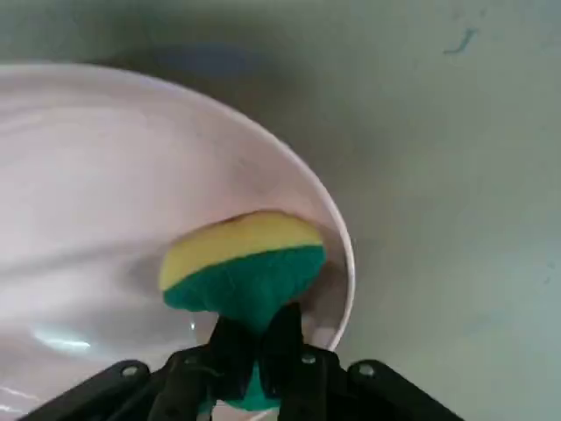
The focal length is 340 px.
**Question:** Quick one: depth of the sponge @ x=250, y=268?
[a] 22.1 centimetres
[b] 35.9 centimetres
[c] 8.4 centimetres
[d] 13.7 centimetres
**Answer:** [d]

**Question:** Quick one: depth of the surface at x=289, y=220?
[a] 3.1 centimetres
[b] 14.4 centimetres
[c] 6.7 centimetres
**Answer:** [b]

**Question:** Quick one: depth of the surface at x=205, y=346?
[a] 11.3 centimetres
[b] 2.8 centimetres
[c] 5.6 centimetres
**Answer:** [a]

